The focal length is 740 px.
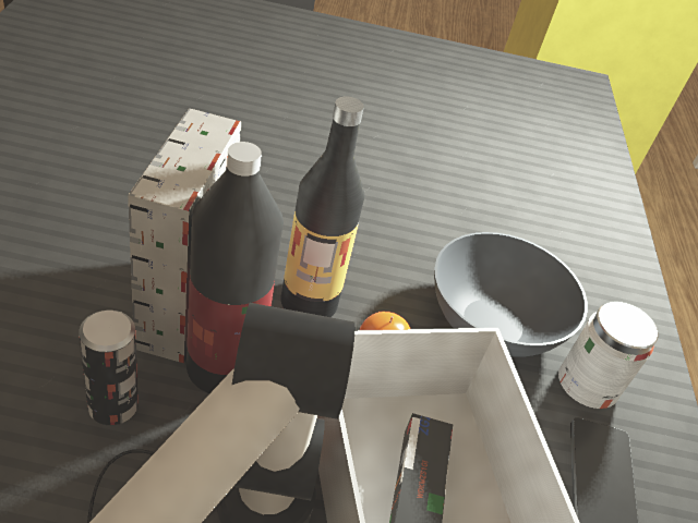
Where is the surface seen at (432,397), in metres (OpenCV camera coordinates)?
(0.100, 0.162, 0.886)

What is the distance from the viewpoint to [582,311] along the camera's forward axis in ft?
3.081

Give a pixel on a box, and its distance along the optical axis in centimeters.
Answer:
(171, 228), 71.8 centimeters

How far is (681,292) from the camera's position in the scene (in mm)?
2475

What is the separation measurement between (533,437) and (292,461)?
0.826 ft

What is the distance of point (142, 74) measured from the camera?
1.285 metres

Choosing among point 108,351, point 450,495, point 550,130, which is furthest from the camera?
point 550,130

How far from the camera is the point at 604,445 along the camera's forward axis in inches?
34.42

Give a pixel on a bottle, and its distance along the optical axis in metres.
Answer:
[229,264], 0.692 metres

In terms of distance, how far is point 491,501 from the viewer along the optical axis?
0.799 m

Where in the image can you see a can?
[109, 366]

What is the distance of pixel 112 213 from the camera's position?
102.1cm

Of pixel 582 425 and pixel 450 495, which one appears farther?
pixel 582 425

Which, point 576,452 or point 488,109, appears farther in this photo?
point 488,109

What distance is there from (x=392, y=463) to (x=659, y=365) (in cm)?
41.8

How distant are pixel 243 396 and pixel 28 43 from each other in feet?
3.431

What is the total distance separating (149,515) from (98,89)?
36.42 inches

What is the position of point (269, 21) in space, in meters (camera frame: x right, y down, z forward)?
(-0.163, -0.494, 1.510)

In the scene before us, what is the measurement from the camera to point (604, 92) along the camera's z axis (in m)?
1.535

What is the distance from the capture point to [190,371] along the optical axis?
0.836m
